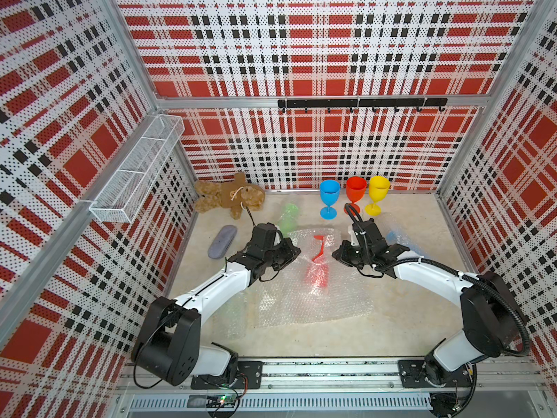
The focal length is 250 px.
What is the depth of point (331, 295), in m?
0.890
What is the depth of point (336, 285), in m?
0.911
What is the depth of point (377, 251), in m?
0.687
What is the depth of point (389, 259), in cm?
62.4
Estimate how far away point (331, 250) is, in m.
0.874
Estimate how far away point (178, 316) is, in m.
0.459
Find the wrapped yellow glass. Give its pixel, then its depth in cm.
(377, 193), 105.3 cm
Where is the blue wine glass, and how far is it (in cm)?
(328, 213), 114.6 cm
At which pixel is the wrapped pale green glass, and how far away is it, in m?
(234, 314), 0.787 m
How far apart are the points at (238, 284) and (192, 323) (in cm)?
16.3
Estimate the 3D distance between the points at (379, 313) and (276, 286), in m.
0.368
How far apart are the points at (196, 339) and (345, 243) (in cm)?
47.7
